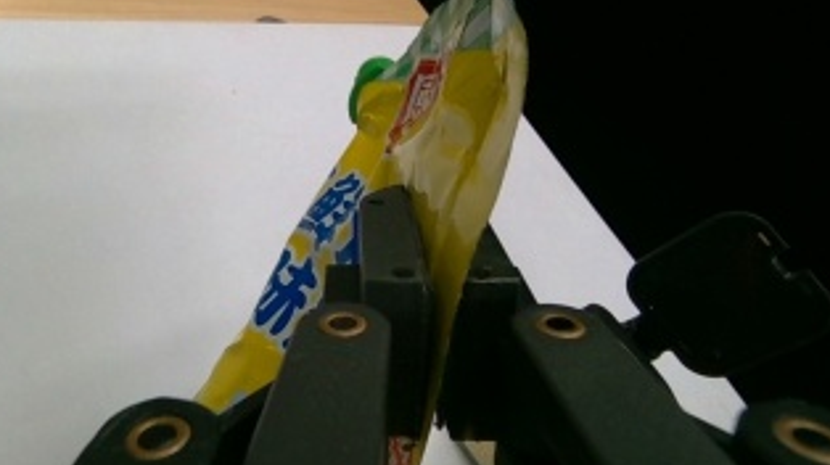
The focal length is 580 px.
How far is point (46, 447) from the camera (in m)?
0.195
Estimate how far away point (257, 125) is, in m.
0.344
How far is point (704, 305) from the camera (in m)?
0.291
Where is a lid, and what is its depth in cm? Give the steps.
Position in the image: (728, 294)
Opposite edges: (690, 231), (761, 361)
Size in pixels = √((761 − 690)² + (361 − 231)²) = 148 px
Actual size ≈ 7.4 cm
Distance from the camera = focal length × actual size / size in pixels = 580 × 7.4 / 148 = 29.0 cm
